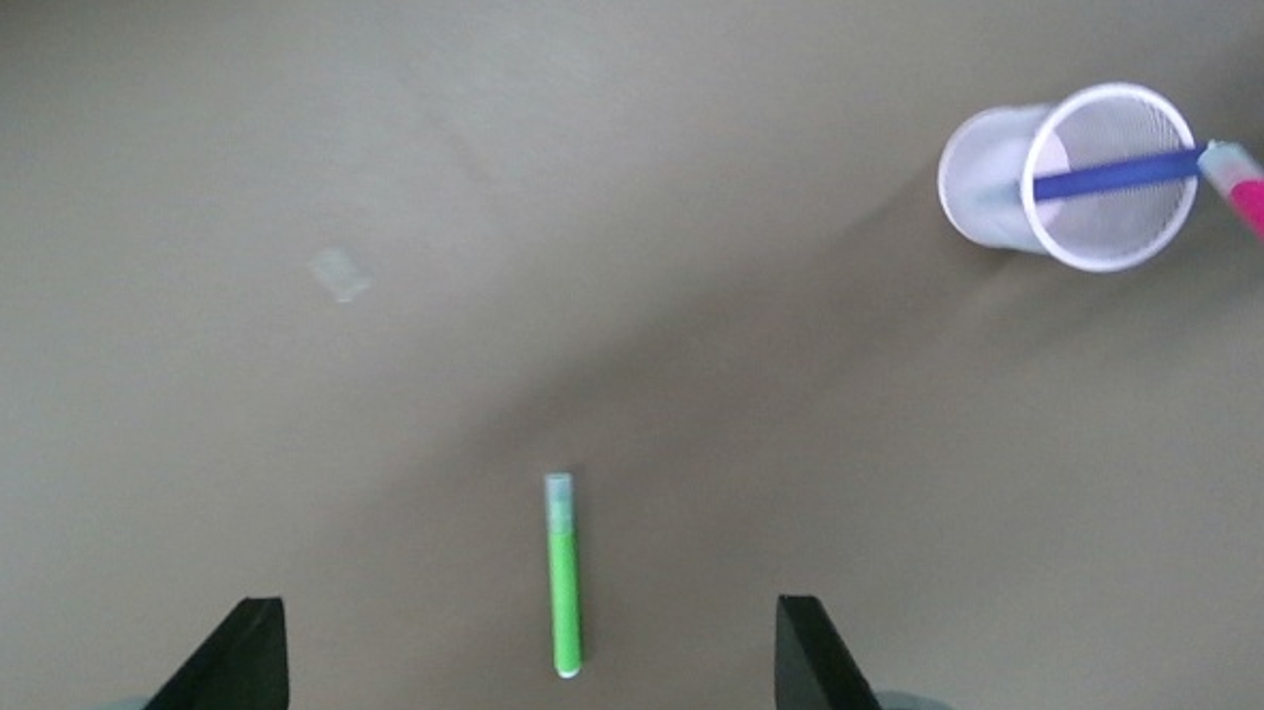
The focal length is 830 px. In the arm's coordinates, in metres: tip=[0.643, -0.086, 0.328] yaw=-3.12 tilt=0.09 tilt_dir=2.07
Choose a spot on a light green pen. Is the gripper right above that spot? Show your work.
Light green pen: at (563, 557)
Spot straight below the gripper: (544, 310)
Offset right in the image ≈ 0.008 m
Offset up in the image ≈ -0.151 m
Image right, in the arm's axes = (cos(yaw), sin(yaw)) = (cos(-3.12), sin(-3.12)) = (-1.000, -0.022)
Image up, in the arm's axes = (-sin(yaw), cos(yaw)) = (0.022, -1.000)
Move = offset right · image right + offset up · image up = 0.008 · (-1.000, -0.022) + (-0.151) · (0.022, -1.000) = (-0.011, 0.151) m
Goal = tip + move = (0.643, -0.086) + (-0.011, 0.151) = (0.632, 0.065) m
Length of the move = √((-0.011)² + 0.151²) = 0.151 m
Lined up (within 0.02 m)? 0.151 ≥ 0.02, so no
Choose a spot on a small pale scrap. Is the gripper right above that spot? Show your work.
Small pale scrap: at (334, 268)
Spot straight below the gripper: (544, 310)
Offset right in the image ≈ -0.120 m
Offset up in the image ≈ 0.030 m
Image right, in the arm's axes = (cos(yaw), sin(yaw)) = (cos(-3.12), sin(-3.12)) = (-1.000, -0.022)
Image up, in the arm's axes = (-sin(yaw), cos(yaw)) = (0.022, -1.000)
Move = offset right · image right + offset up · image up = -0.120 · (-1.000, -0.022) + 0.030 · (0.022, -1.000) = (0.121, -0.027) m
Goal = tip + move = (0.643, -0.086) + (0.121, -0.027) = (0.764, -0.113) m
Length of the move = √(0.121² + (-0.027)²) = 0.124 m
Lined up (within 0.02 m)? 0.124 ≥ 0.02, so no
